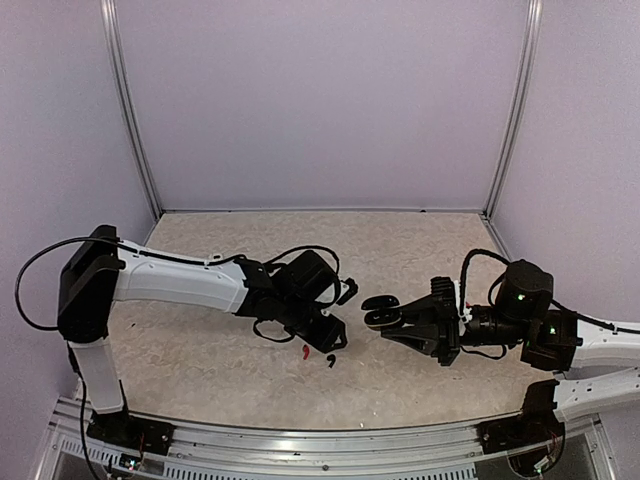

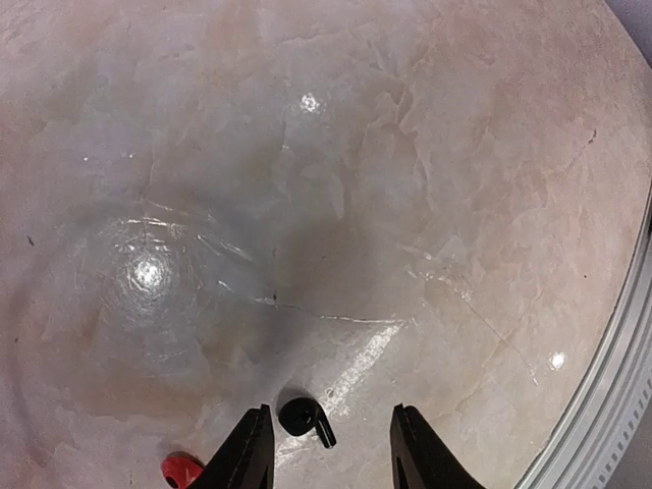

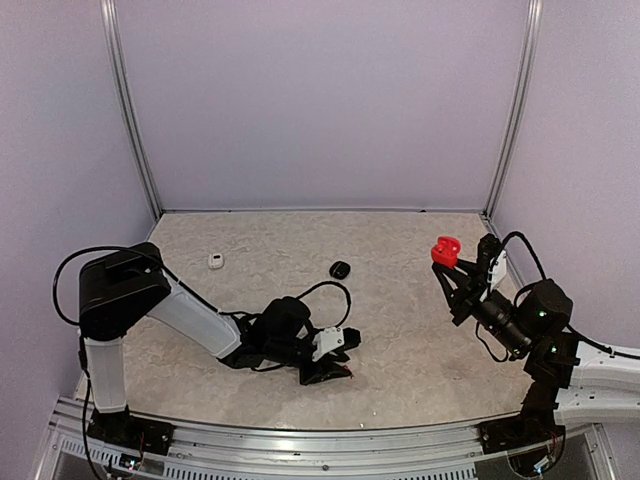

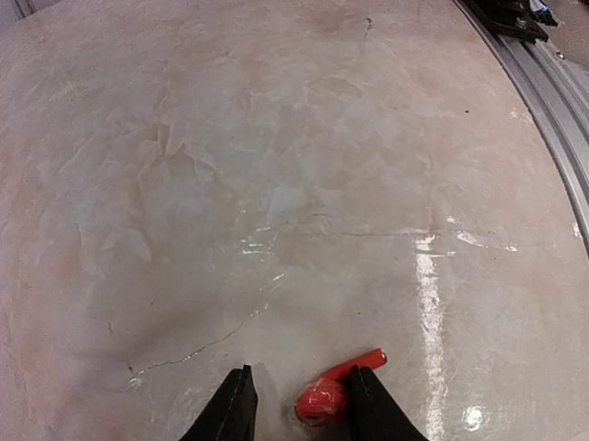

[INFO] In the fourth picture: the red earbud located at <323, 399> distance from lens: 88 millimeters
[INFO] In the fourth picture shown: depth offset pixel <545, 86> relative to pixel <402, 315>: 67 millimeters
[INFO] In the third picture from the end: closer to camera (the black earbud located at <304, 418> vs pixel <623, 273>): The black earbud located at <304, 418>
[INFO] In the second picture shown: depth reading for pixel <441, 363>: 166 millimeters
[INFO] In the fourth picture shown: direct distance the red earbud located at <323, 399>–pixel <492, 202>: 110 millimeters
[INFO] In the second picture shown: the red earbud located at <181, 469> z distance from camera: 120 millimeters
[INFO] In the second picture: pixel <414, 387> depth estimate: 161 millimeters
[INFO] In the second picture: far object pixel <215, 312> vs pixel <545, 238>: Pixel <545, 238>
